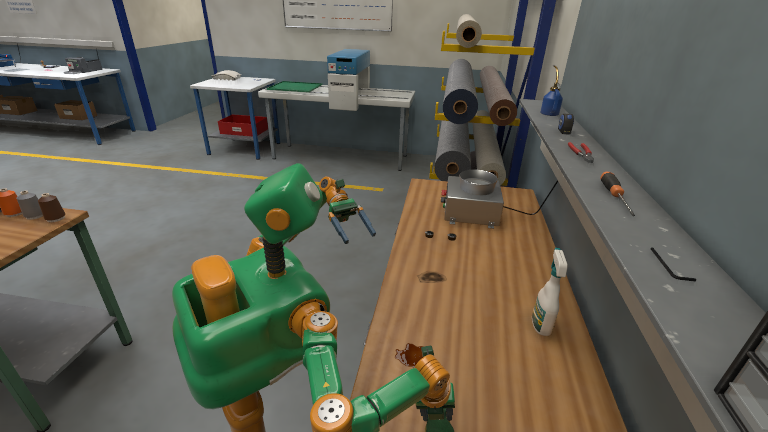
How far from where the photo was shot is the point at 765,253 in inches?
24.21

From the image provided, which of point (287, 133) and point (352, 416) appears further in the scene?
point (287, 133)

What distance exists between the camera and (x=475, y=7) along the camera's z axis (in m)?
4.223

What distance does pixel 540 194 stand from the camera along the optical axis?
6.902ft

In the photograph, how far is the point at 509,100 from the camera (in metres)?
2.226

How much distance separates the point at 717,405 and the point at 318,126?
5.119m

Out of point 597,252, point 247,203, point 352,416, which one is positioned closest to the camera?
point 352,416

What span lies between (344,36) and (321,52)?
353 mm

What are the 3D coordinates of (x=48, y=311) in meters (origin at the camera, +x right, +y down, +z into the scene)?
(-1.859, 0.529, 2.127)

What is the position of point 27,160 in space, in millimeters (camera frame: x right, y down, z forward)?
(-4263, -664, 4590)

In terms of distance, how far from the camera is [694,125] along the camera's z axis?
826 millimetres

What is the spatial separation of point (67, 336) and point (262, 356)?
180.6 cm

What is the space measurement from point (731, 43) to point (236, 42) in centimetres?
517.4

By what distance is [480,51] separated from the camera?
2.287 metres

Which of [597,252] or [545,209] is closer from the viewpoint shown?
[597,252]

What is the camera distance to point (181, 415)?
1.857m

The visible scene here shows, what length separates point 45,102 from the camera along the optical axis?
5761 mm

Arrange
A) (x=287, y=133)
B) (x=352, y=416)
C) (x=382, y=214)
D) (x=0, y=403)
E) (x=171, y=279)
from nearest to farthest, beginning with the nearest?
(x=352, y=416) < (x=0, y=403) < (x=171, y=279) < (x=382, y=214) < (x=287, y=133)

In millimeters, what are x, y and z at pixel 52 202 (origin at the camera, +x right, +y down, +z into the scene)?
(-1476, -60, 1709)

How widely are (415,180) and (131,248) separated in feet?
7.838

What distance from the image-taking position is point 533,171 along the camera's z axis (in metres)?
2.322

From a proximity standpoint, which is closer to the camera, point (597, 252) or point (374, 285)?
point (597, 252)

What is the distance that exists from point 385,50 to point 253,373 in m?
4.433
